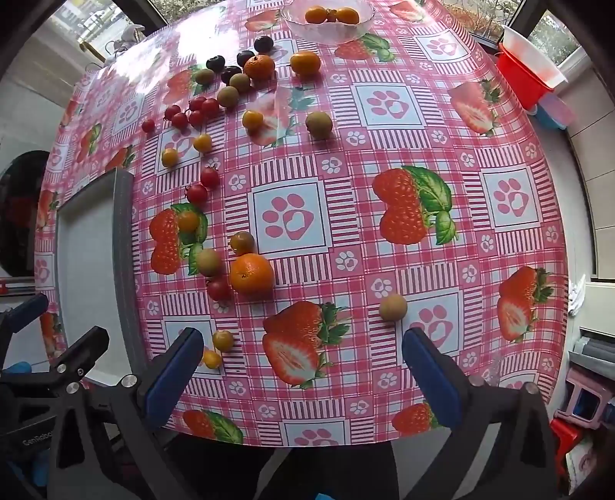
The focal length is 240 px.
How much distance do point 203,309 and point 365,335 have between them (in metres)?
0.164

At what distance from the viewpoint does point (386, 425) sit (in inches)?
7.83

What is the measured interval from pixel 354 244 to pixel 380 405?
0.167 metres

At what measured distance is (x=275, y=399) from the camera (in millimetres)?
216

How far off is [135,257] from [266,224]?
6.96 inches

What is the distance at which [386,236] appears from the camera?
20.9 centimetres

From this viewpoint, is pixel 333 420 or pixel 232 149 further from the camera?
pixel 232 149

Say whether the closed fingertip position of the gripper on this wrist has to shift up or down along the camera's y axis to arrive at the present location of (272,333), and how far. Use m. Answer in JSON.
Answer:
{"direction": "down", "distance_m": 0.031}

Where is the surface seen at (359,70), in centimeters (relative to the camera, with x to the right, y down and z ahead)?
(7.1, -23.7, 21.5)

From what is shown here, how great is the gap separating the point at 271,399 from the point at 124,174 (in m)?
0.322

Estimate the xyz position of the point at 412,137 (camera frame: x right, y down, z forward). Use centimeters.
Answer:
(11.8, -13.3, 20.7)

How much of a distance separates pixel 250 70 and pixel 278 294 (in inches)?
10.19

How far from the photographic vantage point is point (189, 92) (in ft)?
0.796

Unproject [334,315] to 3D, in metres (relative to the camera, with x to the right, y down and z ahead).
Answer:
(0.030, 0.049, 0.213)

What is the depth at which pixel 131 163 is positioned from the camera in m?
0.250

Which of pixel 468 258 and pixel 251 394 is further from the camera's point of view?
pixel 251 394

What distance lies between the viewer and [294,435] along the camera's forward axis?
21.1 centimetres

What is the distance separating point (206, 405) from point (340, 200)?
271mm

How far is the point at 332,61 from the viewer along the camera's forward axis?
8.62 inches

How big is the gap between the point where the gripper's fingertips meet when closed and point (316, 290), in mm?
87

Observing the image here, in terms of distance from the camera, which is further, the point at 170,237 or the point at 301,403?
the point at 170,237

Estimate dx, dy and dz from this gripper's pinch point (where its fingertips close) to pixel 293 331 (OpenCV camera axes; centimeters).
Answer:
(-0.9, 2.8, 8.7)

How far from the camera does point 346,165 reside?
0.704ft

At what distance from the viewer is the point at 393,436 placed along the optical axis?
19.6 cm

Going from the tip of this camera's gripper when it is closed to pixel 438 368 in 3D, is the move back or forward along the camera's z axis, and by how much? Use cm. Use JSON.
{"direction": "back", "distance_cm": 6.0}
